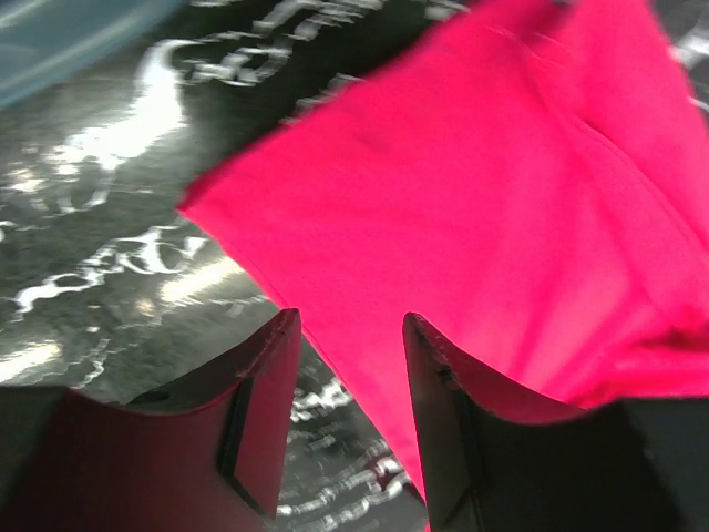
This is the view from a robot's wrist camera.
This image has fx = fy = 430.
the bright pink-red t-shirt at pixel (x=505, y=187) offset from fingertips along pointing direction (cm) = 10.9
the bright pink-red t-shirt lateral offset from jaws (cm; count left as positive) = -8.4
